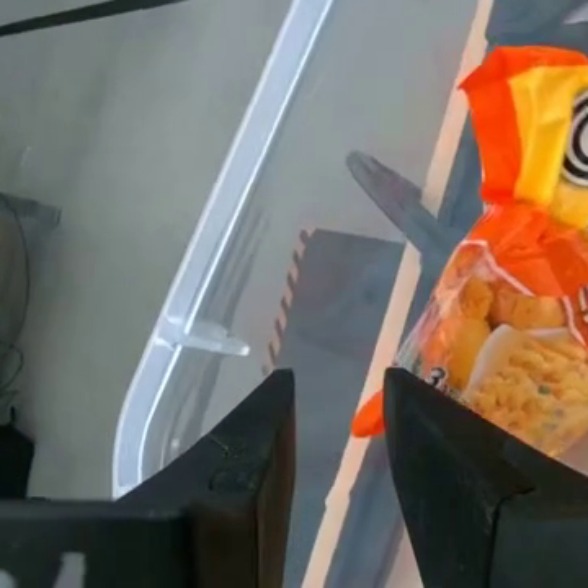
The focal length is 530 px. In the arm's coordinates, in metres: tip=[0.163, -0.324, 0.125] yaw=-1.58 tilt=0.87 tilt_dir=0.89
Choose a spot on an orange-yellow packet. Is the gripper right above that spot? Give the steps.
Orange-yellow packet: pixel (539, 335)
Spot straight below the gripper: (561, 380)
Error right in the picture ≈ 0.022 m (measured in the arm's xy plane; from this camera angle, the point appears left of the landing spot)
Error up in the picture ≈ 0.012 m
Picture right, in the arm's axes = (cos(yaw), sin(yaw)) = (cos(-1.58), sin(-1.58)) = (-0.009, -1.000)
Picture up, in the arm's axes = (-sin(yaw), cos(yaw)) = (1.000, -0.009)
Move = error right × picture right + error up × picture up = 0.022 × (-0.009, -1.000) + 0.012 × (1.000, -0.009) = (0.012, -0.022) m
Target = tip + move = (0.163, -0.324) + (0.012, -0.022) = (0.175, -0.346) m
Length of the move = √(0.012² + (-0.022)²) = 0.025 m
Lined up (within 0.02 m)? 0.025 ≥ 0.02, so no
